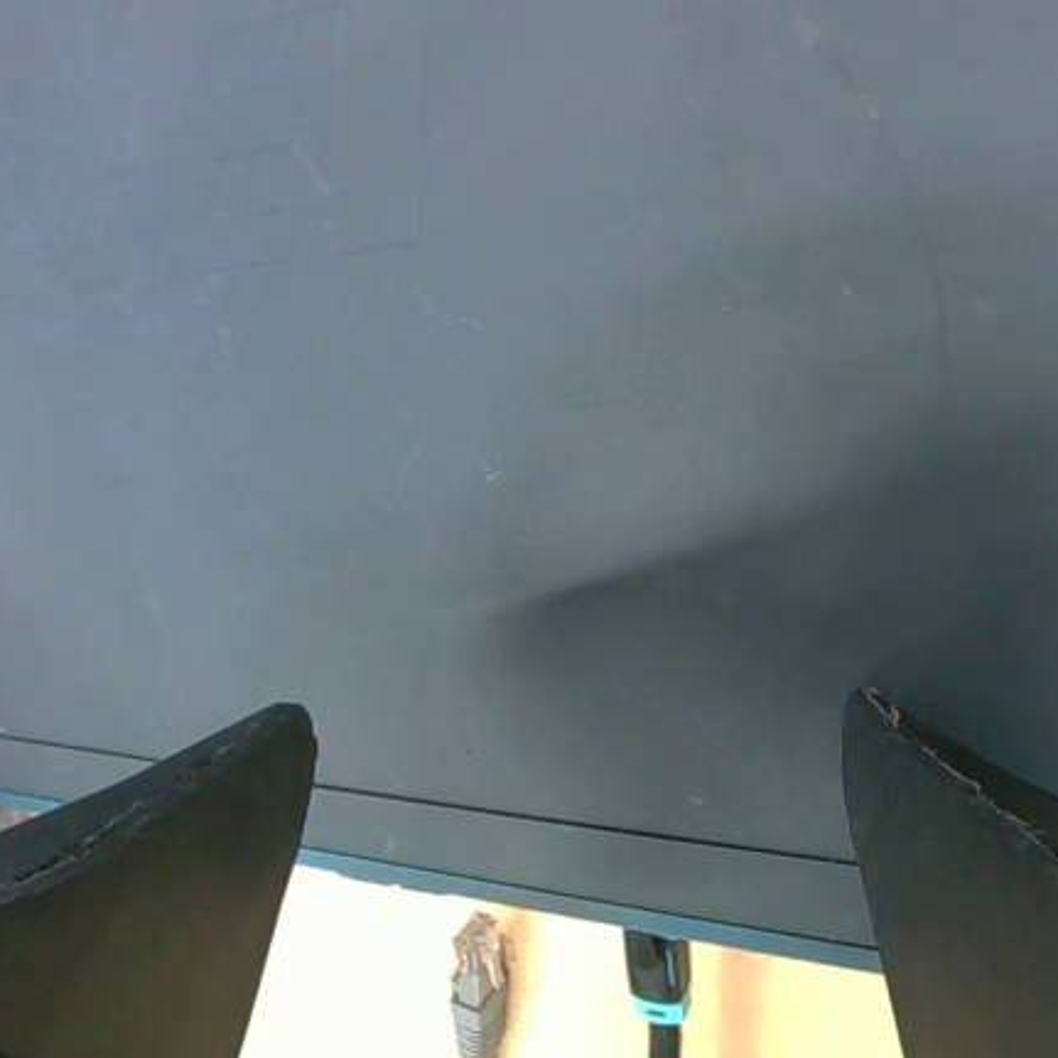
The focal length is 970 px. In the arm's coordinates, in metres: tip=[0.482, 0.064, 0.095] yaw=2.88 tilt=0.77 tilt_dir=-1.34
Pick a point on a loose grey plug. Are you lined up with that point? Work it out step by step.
Loose grey plug: at (474, 963)
Where the gripper would land if it went straight down: (625, 687)
Offset right in the picture ≈ -0.057 m
Offset up in the picture ≈ -0.089 m
Picture right, in the arm's axes = (cos(yaw), sin(yaw)) = (cos(2.88), sin(2.88)) = (-0.966, 0.259)
Picture up, in the arm's axes = (-sin(yaw), cos(yaw)) = (-0.259, -0.966)
Move = offset right * picture right + offset up * picture up = -0.057 * (-0.966, 0.259) + (-0.089) * (-0.259, -0.966) = (0.078, 0.071) m
Target = tip + move = (0.482, 0.064) + (0.078, 0.071) = (0.560, 0.135) m
Length of the move = sqrt(0.078^2 + 0.071^2) = 0.105 m
Lined up (within 0.02 m)? 0.105 >= 0.02, so no
